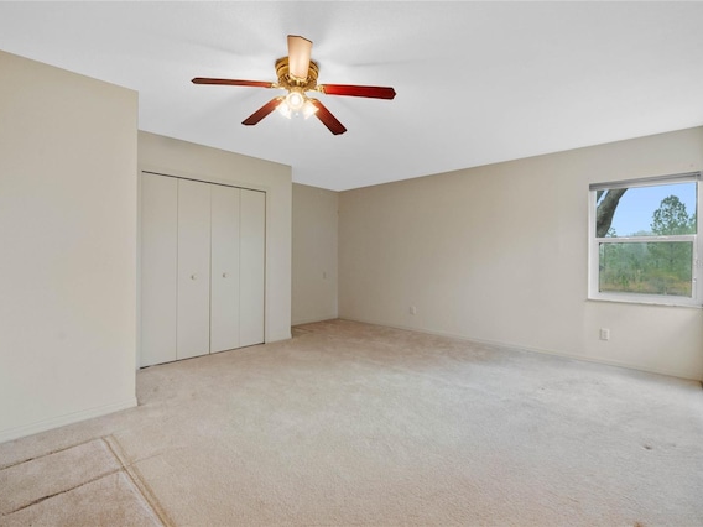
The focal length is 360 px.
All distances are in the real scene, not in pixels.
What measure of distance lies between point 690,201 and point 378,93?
3.49m

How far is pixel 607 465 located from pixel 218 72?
11.3 feet

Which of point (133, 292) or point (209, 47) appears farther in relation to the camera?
point (133, 292)

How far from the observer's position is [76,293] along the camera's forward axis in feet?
8.11

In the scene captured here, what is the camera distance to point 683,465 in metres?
2.09

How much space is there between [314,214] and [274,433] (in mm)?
4461

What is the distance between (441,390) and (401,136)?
2501 millimetres

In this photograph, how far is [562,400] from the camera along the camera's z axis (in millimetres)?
3007

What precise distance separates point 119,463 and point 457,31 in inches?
122

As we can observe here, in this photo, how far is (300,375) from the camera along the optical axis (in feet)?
11.5

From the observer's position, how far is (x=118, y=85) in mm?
2655

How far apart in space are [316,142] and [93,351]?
2.84 meters

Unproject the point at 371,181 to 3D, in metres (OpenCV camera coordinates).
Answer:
(0.32, -1.34, 5.85)

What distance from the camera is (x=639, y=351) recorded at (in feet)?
12.4

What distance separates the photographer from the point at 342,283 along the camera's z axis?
6.74 m

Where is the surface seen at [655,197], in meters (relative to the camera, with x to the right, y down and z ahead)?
(3.12, -0.68, 3.80)

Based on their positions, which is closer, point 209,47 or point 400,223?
point 209,47

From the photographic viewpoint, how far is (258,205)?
4638 mm

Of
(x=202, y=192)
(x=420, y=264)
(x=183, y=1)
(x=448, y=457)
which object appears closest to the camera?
(x=183, y=1)

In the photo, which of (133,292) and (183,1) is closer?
(183,1)

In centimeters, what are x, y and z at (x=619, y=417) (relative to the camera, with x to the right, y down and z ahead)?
(196, 113, 270)

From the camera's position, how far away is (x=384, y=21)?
192 centimetres

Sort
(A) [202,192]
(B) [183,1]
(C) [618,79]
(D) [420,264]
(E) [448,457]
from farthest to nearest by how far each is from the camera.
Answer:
1. (D) [420,264]
2. (A) [202,192]
3. (C) [618,79]
4. (E) [448,457]
5. (B) [183,1]
